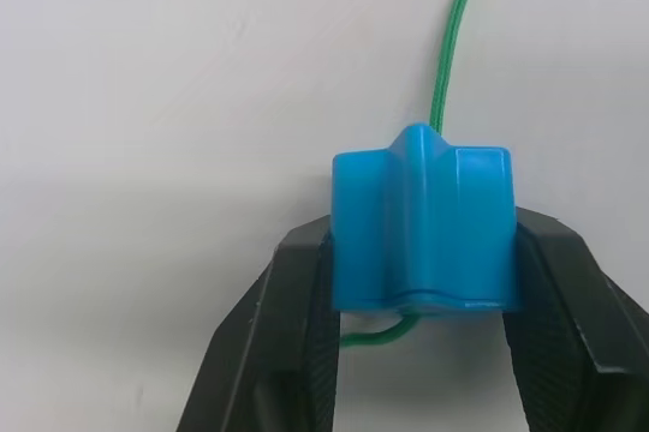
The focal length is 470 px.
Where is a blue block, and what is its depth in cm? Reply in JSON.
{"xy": [424, 221], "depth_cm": 7.4}
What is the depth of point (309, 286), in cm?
6.9
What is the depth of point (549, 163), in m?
0.110
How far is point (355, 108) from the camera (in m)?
0.115
